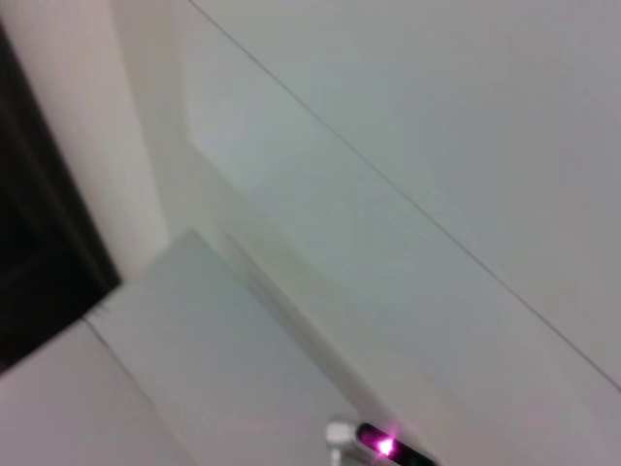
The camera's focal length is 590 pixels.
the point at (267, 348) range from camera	1440 mm
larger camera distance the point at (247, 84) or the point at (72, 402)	the point at (72, 402)
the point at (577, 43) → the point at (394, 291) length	516 mm
